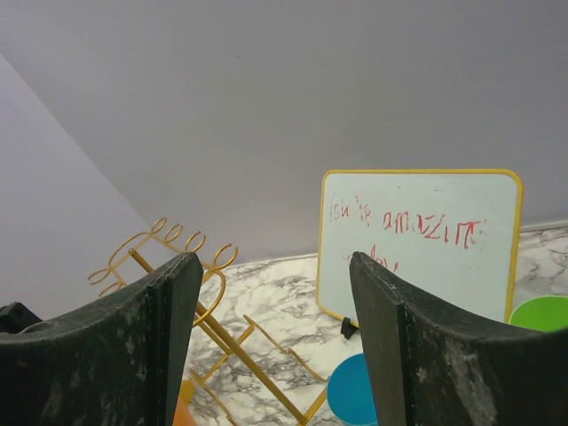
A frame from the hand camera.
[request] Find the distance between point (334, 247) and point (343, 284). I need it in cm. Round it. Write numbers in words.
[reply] Seven centimetres.
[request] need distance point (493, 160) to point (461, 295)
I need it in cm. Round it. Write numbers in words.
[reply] Twenty-eight centimetres.
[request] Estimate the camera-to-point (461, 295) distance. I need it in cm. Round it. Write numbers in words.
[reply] Forty-eight centimetres.
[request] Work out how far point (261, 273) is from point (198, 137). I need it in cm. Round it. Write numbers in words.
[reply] Thirty-nine centimetres.
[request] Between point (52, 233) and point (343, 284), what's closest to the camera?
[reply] Point (343, 284).
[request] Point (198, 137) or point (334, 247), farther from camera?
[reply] Point (198, 137).
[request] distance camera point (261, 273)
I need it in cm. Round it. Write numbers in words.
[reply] Ninety-three centimetres.
